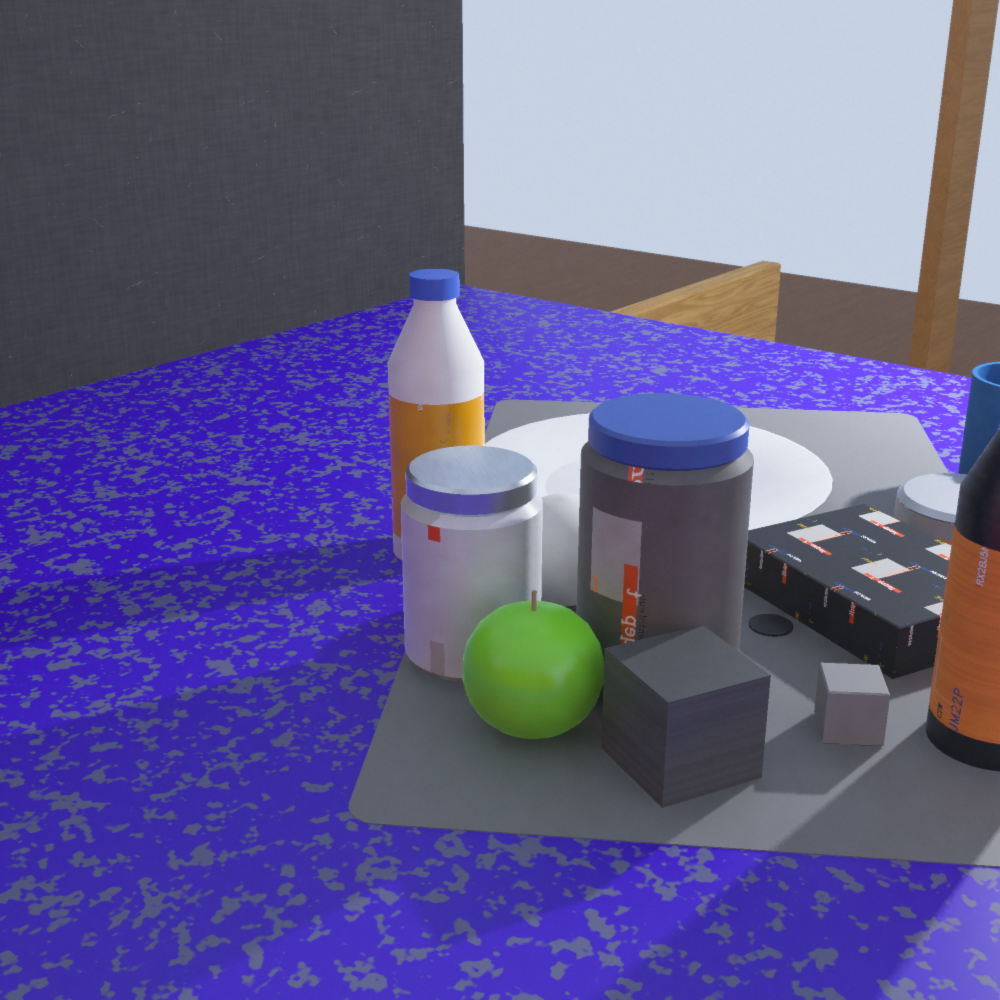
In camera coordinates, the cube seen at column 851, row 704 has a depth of 0.635 metres.
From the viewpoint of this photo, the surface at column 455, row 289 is 0.789 metres away.
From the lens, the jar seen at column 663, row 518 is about 0.621 metres away.
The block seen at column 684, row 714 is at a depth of 0.581 metres.
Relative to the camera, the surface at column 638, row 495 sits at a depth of 0.620 metres.
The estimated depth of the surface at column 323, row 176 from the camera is 1.367 metres.
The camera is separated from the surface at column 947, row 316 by 3.080 metres.
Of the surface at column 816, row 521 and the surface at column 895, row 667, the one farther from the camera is the surface at column 816, row 521.
